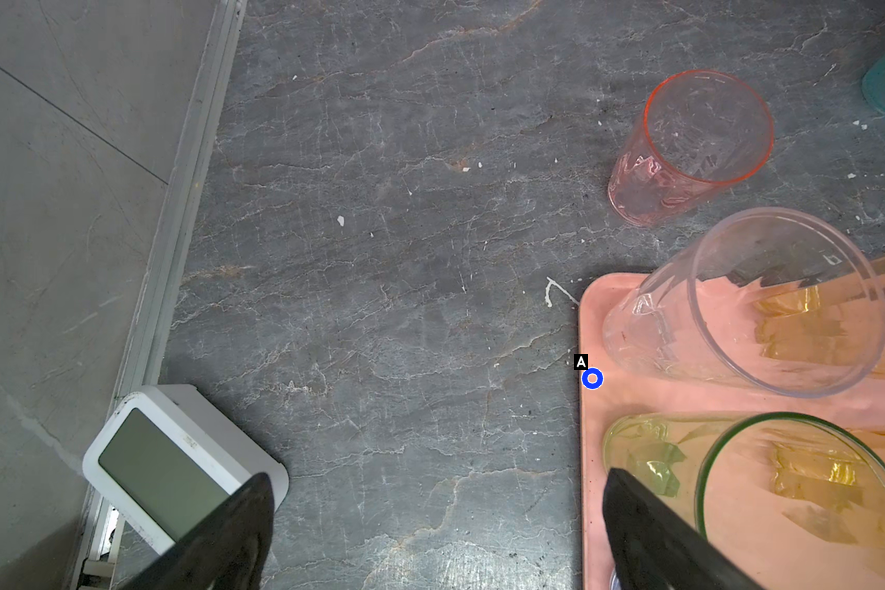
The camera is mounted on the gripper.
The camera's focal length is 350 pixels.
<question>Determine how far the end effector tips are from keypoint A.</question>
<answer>about 232 millimeters</answer>
